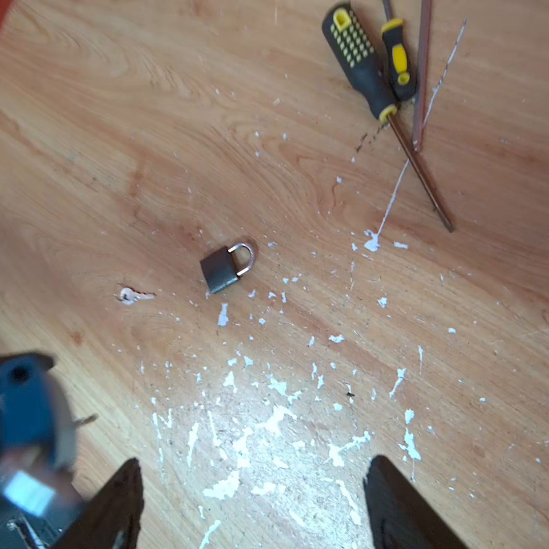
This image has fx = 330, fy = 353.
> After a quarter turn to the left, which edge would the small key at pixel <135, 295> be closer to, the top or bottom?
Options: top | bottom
bottom
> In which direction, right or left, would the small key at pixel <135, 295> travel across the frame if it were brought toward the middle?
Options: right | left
right
